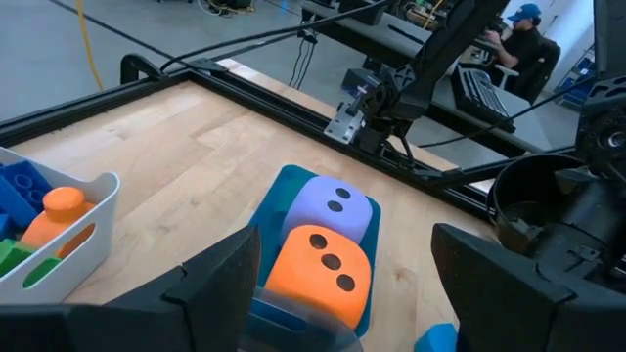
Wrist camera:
Input: Quick one: depth of the spot at pixel (321,84)?
a. 497.8cm
b. 323.9cm
Output: b. 323.9cm
Input: Depth-wise, the spot at pixel (139,133) or the spot at pixel (52,284): which comes first?
a. the spot at pixel (139,133)
b. the spot at pixel (52,284)
Output: b. the spot at pixel (52,284)
Input: Compute the norm of the vector from the spot at pixel (139,133) to the spot at pixel (323,92).
a. 154.0cm
b. 277.9cm
c. 47.3cm
d. 85.3cm
Output: b. 277.9cm
Input: When you look at this photo, can you tell me which of the two, the spot at pixel (514,292) or the spot at pixel (418,244), is positioned farther away from the camera that took it?
a. the spot at pixel (418,244)
b. the spot at pixel (514,292)
Output: a. the spot at pixel (418,244)
